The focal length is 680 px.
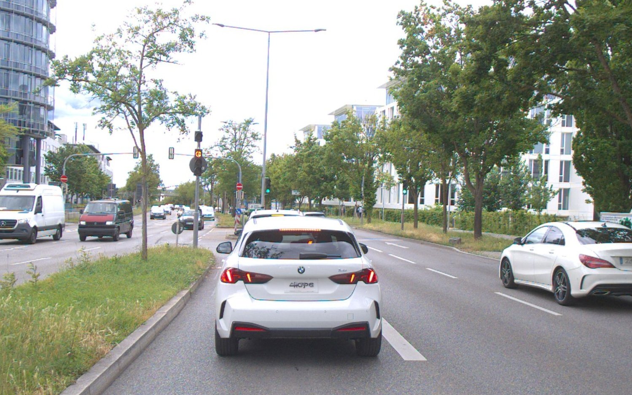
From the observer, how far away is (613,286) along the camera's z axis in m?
10.7

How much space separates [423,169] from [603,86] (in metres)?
20.7

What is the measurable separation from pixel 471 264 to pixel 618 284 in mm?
9890

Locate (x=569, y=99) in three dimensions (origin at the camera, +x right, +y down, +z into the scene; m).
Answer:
(7.13, -2.62, 19.41)

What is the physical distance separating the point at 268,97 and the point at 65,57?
23457 millimetres

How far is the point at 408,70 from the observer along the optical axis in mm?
32520

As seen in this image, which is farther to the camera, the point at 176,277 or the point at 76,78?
the point at 76,78

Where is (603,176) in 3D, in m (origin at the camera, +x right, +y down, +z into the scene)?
(14.21, -1.00, 34.14)

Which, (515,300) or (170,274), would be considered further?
(170,274)

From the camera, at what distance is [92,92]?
14.5m

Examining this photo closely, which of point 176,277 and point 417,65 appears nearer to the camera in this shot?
point 176,277

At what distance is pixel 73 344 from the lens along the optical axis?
5971 mm

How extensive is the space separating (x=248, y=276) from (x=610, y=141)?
2883cm

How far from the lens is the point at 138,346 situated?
701 cm

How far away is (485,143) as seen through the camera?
38.0 meters

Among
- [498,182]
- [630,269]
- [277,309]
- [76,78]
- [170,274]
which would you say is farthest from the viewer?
[498,182]

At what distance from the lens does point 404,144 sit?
38.9 m

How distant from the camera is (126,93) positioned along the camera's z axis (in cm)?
1462

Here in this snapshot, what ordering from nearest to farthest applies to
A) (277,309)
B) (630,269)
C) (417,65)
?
(277,309)
(630,269)
(417,65)

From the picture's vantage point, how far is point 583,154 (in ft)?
111

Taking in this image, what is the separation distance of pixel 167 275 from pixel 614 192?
86.4 ft

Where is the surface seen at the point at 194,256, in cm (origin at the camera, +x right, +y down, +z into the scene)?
(-332, 155, 1855)

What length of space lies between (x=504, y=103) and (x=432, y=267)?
212 inches
